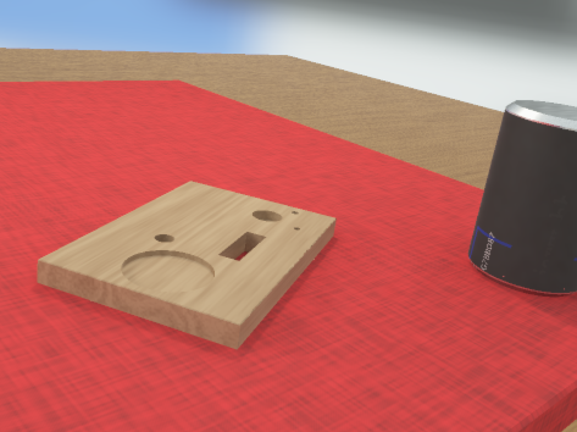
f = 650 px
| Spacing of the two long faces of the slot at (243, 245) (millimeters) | 13 mm |
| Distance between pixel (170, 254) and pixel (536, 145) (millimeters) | 221 mm |
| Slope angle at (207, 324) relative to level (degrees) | 90 degrees |
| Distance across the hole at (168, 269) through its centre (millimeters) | 49 mm |
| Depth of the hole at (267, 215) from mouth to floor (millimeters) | 6 mm |
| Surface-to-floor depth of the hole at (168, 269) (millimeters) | 3 mm |
